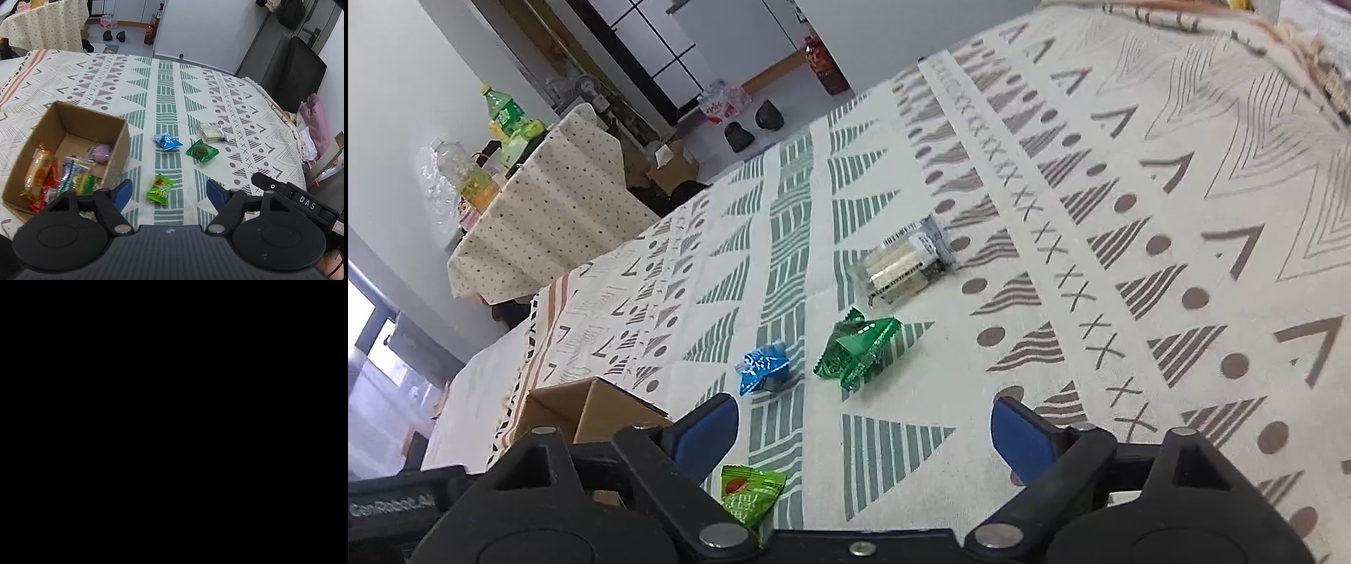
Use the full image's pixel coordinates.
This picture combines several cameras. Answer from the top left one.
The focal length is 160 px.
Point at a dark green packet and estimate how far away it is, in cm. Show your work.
Position in the image: (202, 151)
Edges: (191, 145), (212, 158)
Size in pixels = √((212 - 191)² + (158 - 145)²) = 25 px
Actual size ≈ 5.6 cm
Depth = focal length · actual size / size in pixels = 160 · 5.6 / 25 = 35.8 cm
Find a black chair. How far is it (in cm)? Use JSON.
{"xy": [294, 71], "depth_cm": 54.3}
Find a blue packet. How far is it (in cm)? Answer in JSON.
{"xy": [167, 141], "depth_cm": 33.4}
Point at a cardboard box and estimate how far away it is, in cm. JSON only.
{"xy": [120, 138], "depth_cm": 22.3}
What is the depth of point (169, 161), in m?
0.340
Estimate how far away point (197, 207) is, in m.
0.292
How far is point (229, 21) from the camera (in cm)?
113.0
